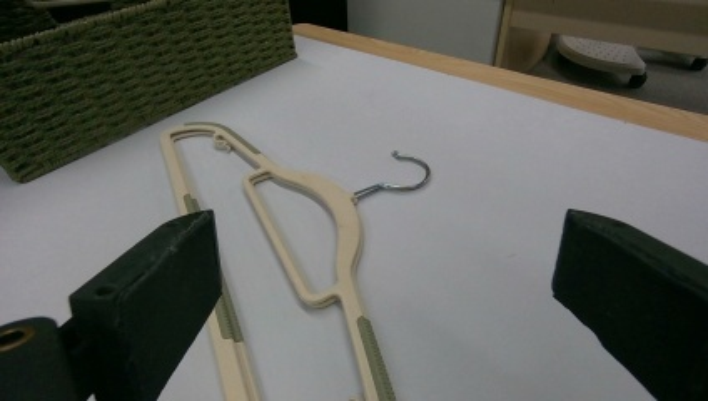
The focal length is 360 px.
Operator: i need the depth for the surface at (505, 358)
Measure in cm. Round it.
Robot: 20 cm
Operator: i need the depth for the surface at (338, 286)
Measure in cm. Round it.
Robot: 24 cm
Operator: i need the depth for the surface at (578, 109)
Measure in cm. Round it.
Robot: 37 cm
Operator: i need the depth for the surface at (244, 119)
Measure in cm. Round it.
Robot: 42 cm
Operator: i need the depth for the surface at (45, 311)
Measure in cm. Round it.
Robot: 25 cm
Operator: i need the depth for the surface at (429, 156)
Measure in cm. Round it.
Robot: 34 cm
